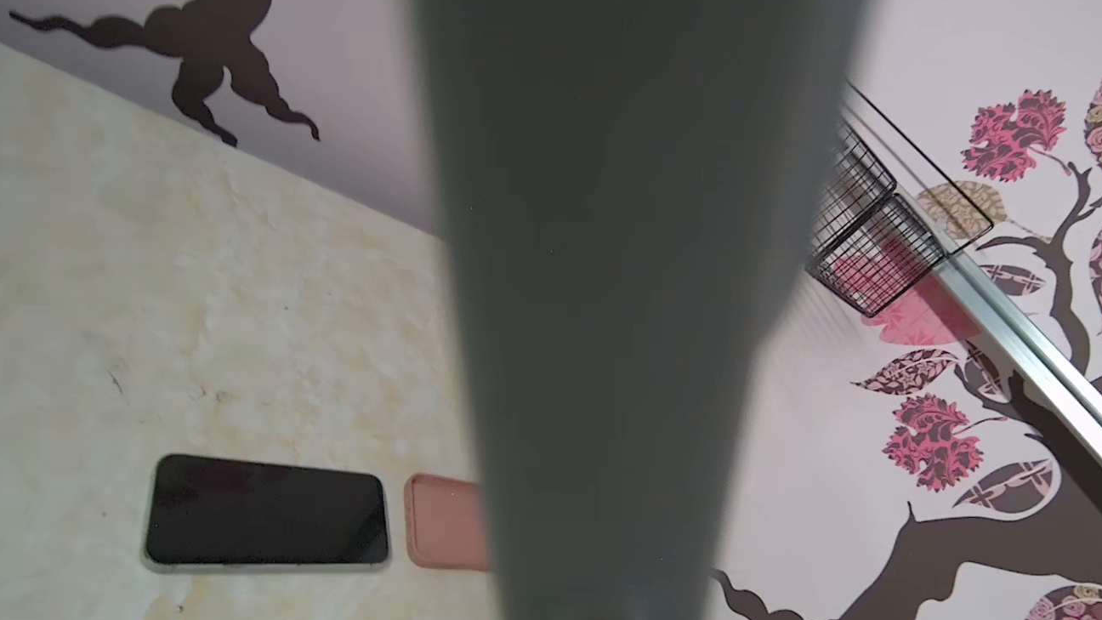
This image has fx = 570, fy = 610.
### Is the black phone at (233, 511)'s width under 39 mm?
No.

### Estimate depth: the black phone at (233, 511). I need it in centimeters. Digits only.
36.5

